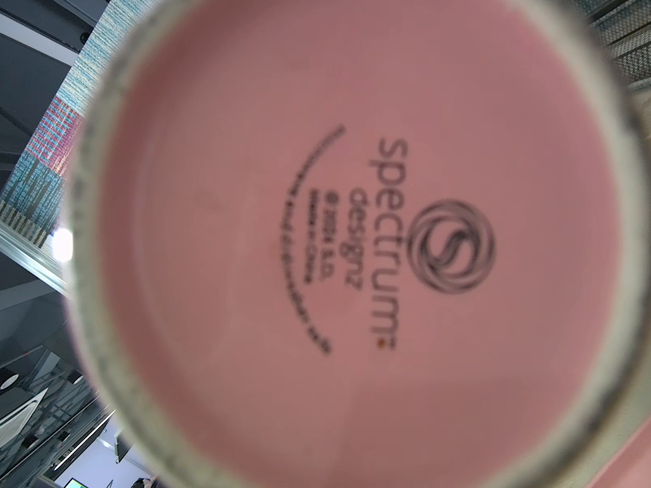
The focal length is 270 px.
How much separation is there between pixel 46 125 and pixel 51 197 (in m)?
0.16

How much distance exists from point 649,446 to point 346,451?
295mm

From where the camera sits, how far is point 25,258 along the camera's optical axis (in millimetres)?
715

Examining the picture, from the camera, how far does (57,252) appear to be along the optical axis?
727mm

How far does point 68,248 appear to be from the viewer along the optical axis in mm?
57

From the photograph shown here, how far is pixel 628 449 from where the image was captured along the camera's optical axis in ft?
0.64

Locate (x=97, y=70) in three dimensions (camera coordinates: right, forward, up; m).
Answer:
(-0.508, 0.650, 0.365)

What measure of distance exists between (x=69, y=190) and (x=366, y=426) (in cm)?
7.4

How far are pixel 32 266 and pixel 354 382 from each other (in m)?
0.97

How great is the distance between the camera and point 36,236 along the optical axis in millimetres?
722

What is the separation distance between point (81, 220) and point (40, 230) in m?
0.92

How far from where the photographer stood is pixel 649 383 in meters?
0.21

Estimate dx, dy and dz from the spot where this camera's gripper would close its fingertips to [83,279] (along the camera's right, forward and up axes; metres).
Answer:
(-0.052, -0.038, 0.043)

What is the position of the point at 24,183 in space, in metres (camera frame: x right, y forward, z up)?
(-0.708, 0.700, 0.134)

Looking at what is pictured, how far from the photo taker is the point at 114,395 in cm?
5.7

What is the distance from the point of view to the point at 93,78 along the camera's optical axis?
0.66 meters

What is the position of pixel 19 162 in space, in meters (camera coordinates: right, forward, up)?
(-0.712, 0.693, 0.180)

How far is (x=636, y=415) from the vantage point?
0.683ft
